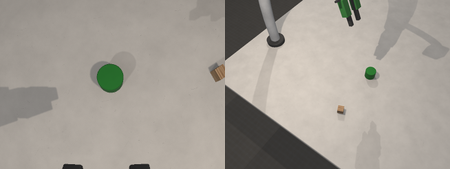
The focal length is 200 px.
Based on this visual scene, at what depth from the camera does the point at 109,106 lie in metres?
0.383

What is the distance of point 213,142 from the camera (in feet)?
1.193

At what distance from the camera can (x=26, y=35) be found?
41.3cm

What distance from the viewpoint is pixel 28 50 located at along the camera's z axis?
407mm

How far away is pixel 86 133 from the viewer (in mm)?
376

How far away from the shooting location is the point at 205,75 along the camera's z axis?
0.387m

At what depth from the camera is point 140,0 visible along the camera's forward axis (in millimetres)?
419

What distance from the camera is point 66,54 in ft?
1.322

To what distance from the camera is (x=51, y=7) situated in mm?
423
